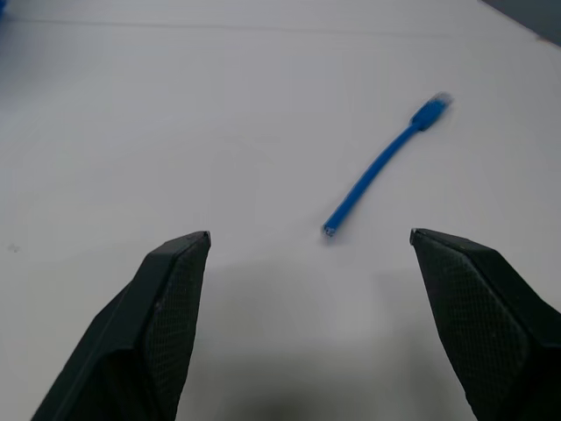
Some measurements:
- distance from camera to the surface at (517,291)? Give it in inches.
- 2.5 inches.
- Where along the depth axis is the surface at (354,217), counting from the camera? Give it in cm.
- 15.6 centimeters.
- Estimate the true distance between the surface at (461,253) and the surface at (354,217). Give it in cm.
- 8.0 centimeters.
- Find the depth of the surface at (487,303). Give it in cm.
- 6.7 centimeters.
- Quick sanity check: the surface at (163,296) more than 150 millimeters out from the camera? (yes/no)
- No.
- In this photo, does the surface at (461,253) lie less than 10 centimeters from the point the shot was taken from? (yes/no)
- Yes.
